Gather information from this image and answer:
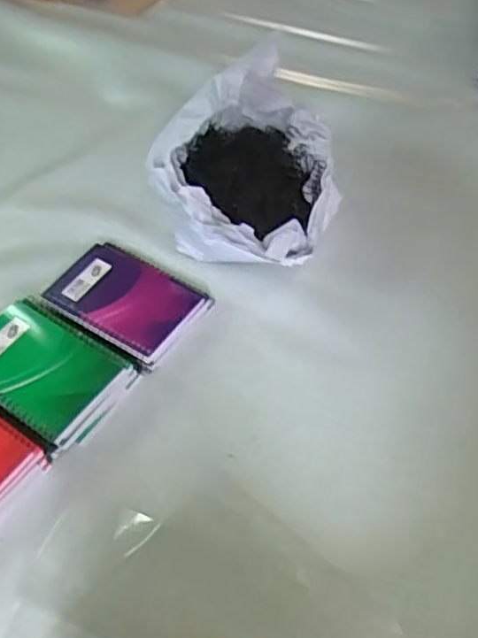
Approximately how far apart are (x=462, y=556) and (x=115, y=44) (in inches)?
30.14

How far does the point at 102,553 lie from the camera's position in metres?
0.47

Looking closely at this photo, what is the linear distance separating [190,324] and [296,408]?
11.8 centimetres

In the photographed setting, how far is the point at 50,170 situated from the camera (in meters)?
0.74

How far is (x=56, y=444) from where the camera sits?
1.660ft

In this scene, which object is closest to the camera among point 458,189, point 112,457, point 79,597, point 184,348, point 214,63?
point 79,597

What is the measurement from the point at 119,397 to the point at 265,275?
7.21 inches

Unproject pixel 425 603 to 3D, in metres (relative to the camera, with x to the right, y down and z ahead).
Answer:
(0.123, 0.187, 0.452)

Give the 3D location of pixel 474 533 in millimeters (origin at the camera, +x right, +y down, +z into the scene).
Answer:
(166, 151, 484)

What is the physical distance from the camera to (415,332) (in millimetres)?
598

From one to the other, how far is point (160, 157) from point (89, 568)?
1.162ft

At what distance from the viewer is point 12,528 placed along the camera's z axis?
19.11 inches

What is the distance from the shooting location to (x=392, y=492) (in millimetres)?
505

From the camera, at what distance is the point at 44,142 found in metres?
0.78

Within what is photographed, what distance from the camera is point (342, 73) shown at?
0.86m

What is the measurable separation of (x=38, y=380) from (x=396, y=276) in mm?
340

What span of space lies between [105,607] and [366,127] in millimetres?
572

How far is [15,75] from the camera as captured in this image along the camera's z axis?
0.88 metres

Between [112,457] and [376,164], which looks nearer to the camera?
[112,457]

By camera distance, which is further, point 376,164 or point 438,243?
point 376,164

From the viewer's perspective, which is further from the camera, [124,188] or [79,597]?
[124,188]

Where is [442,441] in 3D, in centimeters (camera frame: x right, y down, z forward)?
(15.7, 9.5, 53.0)

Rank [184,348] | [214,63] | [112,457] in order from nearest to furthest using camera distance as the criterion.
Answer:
[112,457]
[184,348]
[214,63]
